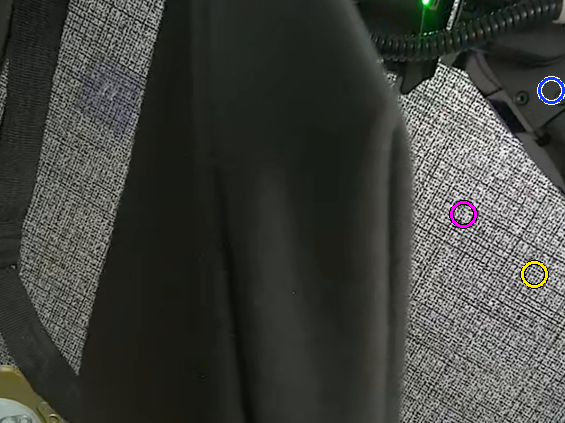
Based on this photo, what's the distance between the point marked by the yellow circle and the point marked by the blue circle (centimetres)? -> 38
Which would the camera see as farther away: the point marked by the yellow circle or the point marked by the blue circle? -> point marked by the yellow circle
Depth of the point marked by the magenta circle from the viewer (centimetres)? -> 58
